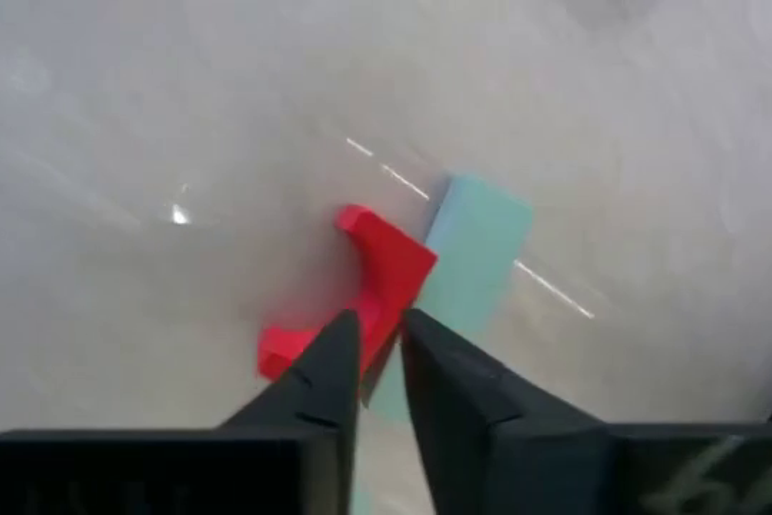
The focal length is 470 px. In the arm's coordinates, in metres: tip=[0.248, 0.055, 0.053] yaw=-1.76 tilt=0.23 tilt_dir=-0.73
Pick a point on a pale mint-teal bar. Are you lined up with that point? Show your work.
Pale mint-teal bar: at (481, 226)
Spot straight below the gripper: (353, 274)
Error right in the image ≈ 0.047 m
Error up in the image ≈ 0.018 m
Image right, in the arm's axes = (cos(yaw), sin(yaw)) = (cos(-1.76), sin(-1.76)) = (-0.188, -0.982)
Image up, in the arm's axes = (-sin(yaw), cos(yaw)) = (0.982, -0.188)
Move = error right · image right + error up · image up = 0.047 · (-0.188, -0.982) + 0.018 · (0.982, -0.188) = (0.009, -0.050) m
New position = tip + move = (0.248, 0.055) + (0.009, -0.050) = (0.257, 0.005) m
Distance to move = √(0.009² + (-0.050)²) = 0.051 m
Lined up (within 0.02 m)? 0.051 ≥ 0.02, so no
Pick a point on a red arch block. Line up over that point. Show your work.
Red arch block: at (398, 259)
Spot straight below the gripper: (353, 274)
Error right in the image ≈ 0.011 m
Error up in the image ≈ 0.010 m
Image right, in the arm's axes = (cos(yaw), sin(yaw)) = (cos(-1.76), sin(-1.76)) = (-0.188, -0.982)
Image up, in the arm's axes = (-sin(yaw), cos(yaw)) = (0.982, -0.188)
Move = error right · image right + error up · image up = 0.011 · (-0.188, -0.982) + 0.010 · (0.982, -0.188) = (0.008, -0.013) m
New position = tip + move = (0.248, 0.055) + (0.008, -0.013) = (0.256, 0.042) m
Distance to move = √(0.008² + (-0.013)²) = 0.015 m
Lined up before the move (within 0.02 m)? 0.015 < 0.02, so yes
